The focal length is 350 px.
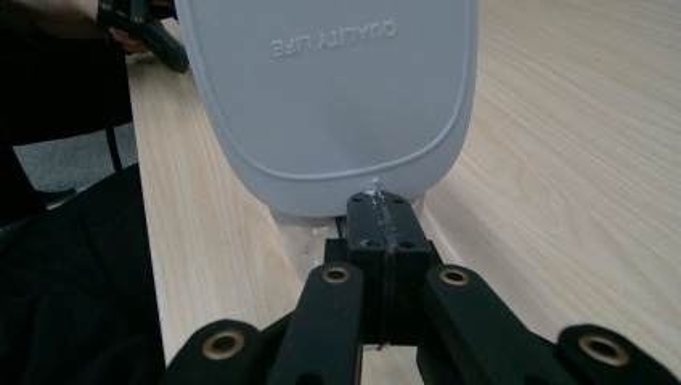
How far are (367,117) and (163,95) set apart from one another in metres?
0.329

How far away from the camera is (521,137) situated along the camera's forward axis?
0.876 feet

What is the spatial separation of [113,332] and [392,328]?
0.293m

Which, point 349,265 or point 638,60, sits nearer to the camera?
point 349,265

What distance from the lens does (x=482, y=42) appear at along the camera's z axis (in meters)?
0.369

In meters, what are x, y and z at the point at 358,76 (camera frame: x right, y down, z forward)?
(0.005, -0.030, 0.089)

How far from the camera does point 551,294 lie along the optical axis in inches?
7.26

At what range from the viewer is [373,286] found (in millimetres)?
78

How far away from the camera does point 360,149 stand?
3.96 inches

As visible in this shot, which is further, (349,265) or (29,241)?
(29,241)

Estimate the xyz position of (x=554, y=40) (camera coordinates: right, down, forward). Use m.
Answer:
(0.223, -0.157, 0.359)

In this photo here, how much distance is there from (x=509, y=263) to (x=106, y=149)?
1.530 metres

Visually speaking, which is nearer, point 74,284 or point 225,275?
point 225,275

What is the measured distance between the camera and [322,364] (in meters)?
0.049

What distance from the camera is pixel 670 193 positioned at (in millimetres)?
221

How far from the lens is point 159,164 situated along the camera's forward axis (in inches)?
11.12

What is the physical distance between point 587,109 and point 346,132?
0.278 m

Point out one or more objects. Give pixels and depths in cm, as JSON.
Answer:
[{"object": "lid", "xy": [330, 89], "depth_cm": 9.0}]
